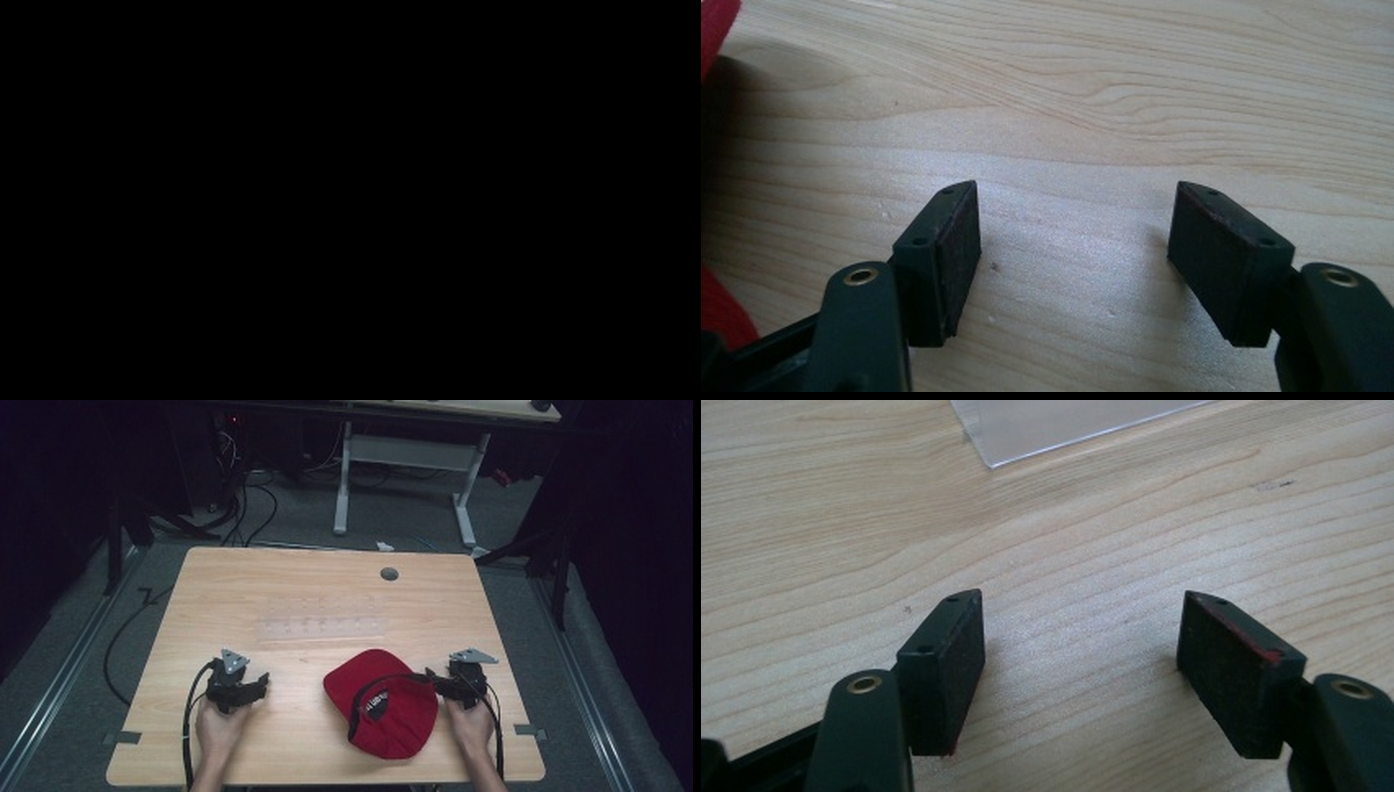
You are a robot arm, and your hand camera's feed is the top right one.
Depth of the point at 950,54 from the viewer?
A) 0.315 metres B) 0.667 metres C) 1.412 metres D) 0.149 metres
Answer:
D) 0.149 metres
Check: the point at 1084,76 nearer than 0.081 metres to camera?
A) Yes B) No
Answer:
B) No
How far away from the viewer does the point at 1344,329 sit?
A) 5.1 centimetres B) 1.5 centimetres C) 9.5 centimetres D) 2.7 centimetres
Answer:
A) 5.1 centimetres
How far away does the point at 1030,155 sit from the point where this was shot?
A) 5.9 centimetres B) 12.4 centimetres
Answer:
B) 12.4 centimetres
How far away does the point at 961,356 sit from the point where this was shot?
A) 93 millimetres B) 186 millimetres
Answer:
A) 93 millimetres
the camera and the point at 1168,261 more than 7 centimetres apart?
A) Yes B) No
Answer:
A) Yes
